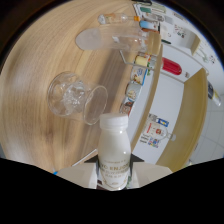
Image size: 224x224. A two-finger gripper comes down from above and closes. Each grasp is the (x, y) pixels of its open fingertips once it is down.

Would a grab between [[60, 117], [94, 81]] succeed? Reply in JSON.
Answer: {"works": true}

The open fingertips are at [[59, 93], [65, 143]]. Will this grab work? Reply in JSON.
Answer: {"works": false, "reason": "slips"}

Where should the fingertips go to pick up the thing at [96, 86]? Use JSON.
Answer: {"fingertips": [[70, 125], [90, 74]]}

